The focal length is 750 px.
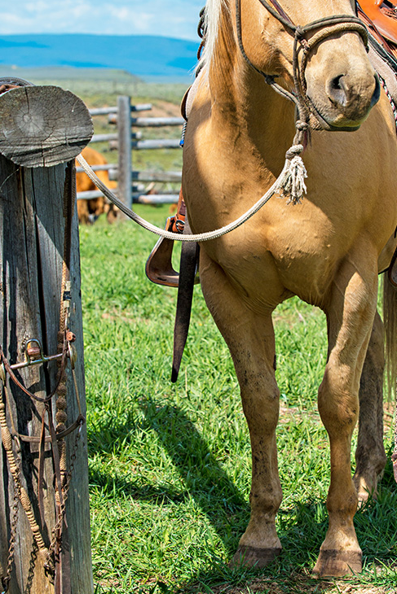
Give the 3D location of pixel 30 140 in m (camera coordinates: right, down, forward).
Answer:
(-0.43, -0.40, 1.92)

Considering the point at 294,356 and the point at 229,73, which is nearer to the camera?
the point at 229,73

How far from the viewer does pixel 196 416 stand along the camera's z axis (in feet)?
14.2

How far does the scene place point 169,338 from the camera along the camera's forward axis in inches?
212

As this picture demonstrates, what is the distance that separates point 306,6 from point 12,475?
63.2 inches

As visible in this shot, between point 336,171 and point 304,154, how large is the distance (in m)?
0.15

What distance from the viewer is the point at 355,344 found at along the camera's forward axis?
9.78 ft

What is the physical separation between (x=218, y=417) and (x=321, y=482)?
2.60 ft

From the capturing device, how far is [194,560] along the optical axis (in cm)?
311

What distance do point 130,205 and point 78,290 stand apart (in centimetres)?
1127

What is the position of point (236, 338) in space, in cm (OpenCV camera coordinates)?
(16, 17, 307)

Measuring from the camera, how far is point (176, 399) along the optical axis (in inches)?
178

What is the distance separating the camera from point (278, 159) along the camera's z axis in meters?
2.72

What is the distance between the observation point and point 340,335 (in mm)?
2958

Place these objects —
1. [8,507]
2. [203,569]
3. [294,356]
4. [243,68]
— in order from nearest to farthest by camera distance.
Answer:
[8,507] → [243,68] → [203,569] → [294,356]

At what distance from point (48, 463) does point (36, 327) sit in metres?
0.38

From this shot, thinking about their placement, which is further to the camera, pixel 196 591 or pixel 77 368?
pixel 196 591

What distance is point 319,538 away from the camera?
10.9 feet

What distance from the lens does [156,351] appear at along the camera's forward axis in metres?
5.14

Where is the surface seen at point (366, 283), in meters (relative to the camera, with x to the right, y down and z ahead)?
(0.65, -0.05, 2.91)

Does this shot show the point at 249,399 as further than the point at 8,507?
Yes

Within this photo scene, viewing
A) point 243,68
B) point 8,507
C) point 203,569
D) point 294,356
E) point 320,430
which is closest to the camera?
point 8,507

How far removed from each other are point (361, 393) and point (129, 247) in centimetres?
507
